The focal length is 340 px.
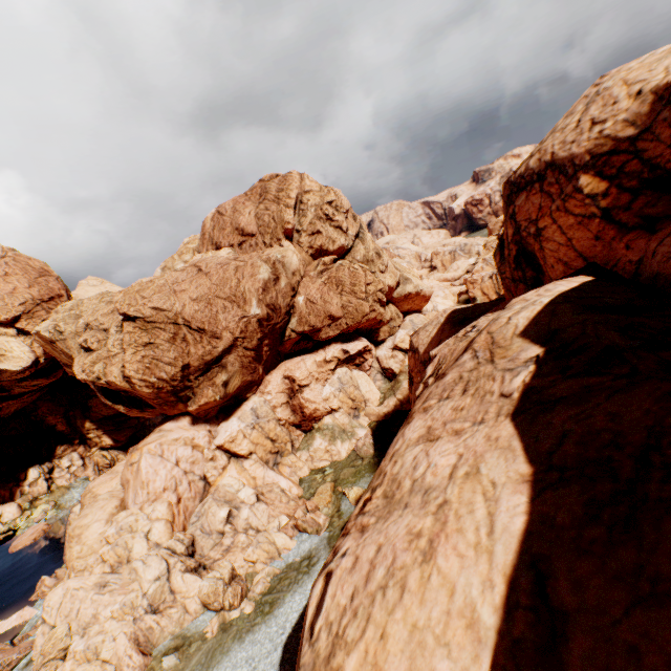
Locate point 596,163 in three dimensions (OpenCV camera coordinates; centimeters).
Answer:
(842, -557, 1084)

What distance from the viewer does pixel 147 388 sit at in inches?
1247

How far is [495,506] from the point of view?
5.85 meters

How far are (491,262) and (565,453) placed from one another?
5842 centimetres

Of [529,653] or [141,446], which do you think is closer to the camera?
[529,653]

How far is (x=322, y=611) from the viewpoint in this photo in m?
6.68

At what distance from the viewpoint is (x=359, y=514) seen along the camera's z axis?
27.3 feet

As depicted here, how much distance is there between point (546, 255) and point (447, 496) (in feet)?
37.2

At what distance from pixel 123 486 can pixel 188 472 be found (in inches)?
217

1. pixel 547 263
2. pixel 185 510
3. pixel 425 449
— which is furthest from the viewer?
pixel 185 510

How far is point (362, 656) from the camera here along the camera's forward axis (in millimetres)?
5520

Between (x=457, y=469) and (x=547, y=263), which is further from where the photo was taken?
(x=547, y=263)

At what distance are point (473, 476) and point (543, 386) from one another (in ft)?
8.15

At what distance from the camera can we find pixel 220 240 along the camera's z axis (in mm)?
45125

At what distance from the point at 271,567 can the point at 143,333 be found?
2338cm

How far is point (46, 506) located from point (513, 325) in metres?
67.0

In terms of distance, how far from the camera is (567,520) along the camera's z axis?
16.4ft

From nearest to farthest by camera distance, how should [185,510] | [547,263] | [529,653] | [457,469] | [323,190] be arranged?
1. [529,653]
2. [457,469]
3. [547,263]
4. [185,510]
5. [323,190]

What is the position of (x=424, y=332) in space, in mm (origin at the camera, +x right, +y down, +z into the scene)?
(7060, -209, 26734)

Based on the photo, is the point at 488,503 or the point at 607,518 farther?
the point at 488,503

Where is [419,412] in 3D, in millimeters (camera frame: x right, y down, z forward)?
(2549, 2327, 10133)

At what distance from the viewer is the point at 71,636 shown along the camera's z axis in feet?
68.2

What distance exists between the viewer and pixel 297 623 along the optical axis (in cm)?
2003
